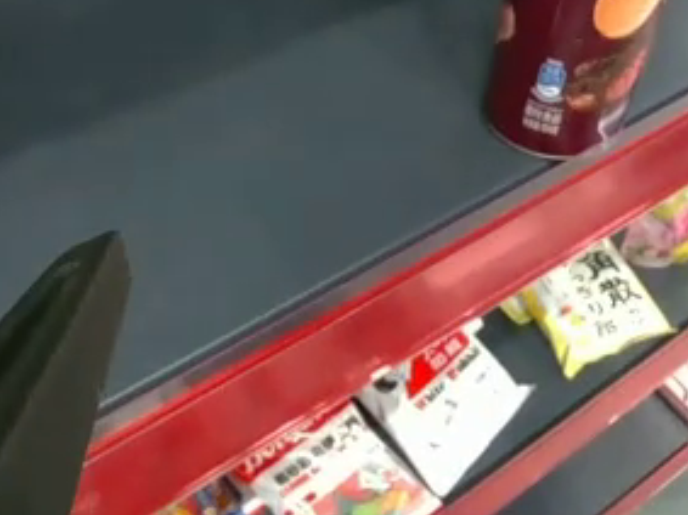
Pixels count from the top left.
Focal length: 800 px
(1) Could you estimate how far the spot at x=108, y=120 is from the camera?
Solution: Depth: 37.7 centimetres.
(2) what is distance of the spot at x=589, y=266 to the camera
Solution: 81.2 centimetres from the camera.
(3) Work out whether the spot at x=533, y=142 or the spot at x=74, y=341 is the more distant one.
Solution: It's the spot at x=533, y=142.
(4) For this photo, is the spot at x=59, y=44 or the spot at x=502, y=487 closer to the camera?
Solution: Should be the spot at x=59, y=44.
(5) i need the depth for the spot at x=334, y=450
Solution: 67.3 centimetres or so.
